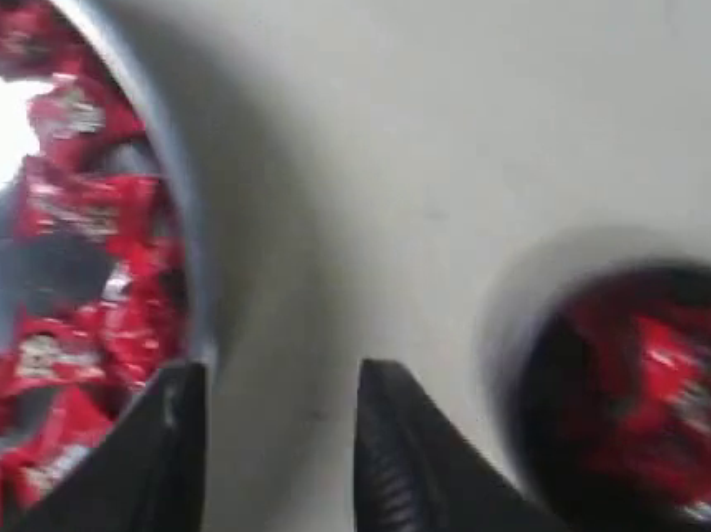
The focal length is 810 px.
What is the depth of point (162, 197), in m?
0.26
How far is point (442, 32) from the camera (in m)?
0.24
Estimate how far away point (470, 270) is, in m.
0.24
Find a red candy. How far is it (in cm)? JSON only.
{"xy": [76, 427], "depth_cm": 25.3}
